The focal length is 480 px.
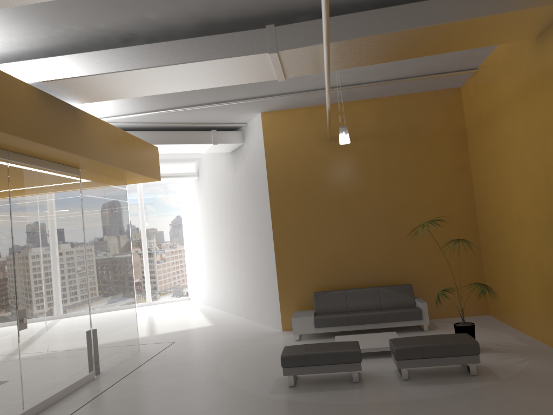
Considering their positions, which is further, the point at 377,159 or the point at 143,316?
the point at 143,316

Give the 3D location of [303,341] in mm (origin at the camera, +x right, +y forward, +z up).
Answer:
(476, 8534, -2391)

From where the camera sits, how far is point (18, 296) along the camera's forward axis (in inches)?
231

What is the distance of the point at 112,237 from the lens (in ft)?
27.9

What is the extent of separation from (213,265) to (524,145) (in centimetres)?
936

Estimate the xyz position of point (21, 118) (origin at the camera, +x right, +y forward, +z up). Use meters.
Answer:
(-2.91, 5.46, 1.01)

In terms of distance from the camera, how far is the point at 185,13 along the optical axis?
17.8 ft

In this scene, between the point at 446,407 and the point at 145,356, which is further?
the point at 145,356

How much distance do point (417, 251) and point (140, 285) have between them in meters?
10.4

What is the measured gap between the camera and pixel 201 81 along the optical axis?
631cm

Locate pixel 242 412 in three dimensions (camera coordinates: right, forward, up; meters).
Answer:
(-0.37, 5.31, -2.27)

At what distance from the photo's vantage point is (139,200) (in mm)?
16684

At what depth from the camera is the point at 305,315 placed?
8.80 meters

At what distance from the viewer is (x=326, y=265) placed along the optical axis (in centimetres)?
964

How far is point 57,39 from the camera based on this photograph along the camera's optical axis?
18.8 ft

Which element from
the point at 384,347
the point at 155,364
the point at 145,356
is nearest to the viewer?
the point at 384,347

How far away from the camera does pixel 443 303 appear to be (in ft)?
30.7

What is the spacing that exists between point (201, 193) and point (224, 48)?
935 centimetres

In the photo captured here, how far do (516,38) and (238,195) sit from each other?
701cm

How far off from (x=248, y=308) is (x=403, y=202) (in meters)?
4.49

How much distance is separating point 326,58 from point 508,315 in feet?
18.8

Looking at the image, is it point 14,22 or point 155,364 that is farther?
point 155,364

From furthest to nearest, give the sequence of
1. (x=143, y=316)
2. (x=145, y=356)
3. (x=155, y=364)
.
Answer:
(x=143, y=316), (x=145, y=356), (x=155, y=364)
